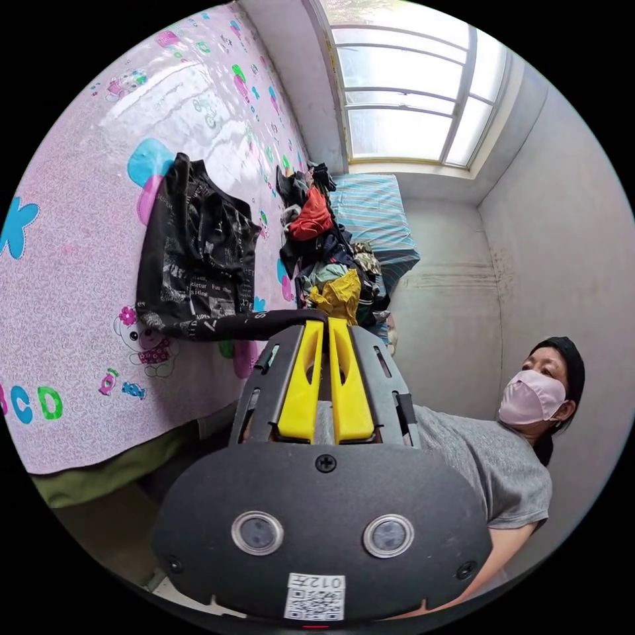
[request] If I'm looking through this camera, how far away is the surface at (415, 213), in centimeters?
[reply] About 219.6cm.
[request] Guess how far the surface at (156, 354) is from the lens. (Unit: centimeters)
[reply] About 25.5cm.
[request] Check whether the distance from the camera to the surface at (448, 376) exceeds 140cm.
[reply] Yes.
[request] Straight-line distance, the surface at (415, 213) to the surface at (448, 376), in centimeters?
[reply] About 228.0cm.
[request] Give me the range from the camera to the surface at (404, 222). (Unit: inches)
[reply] About 63.4in.
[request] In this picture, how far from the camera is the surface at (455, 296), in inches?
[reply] About 80.5in.
